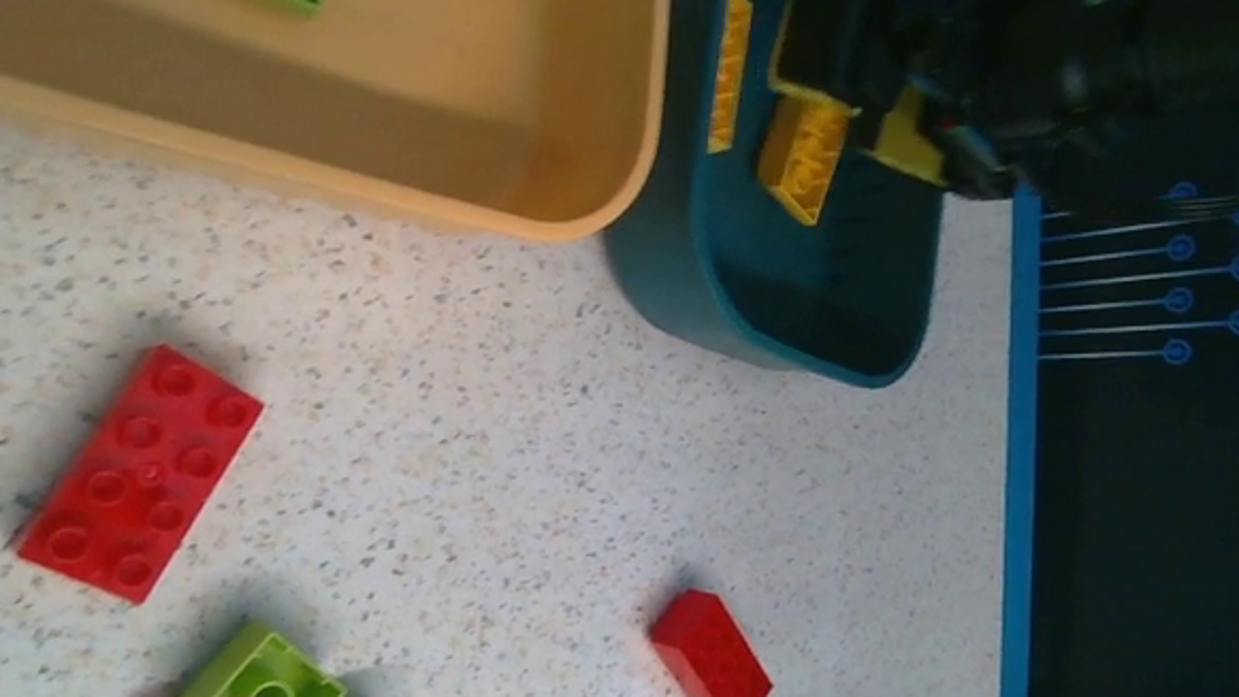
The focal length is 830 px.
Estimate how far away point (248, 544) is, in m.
0.254
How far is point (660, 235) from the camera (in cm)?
30.7
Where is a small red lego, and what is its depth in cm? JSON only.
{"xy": [109, 527], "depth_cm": 21.3}
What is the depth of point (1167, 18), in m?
0.244
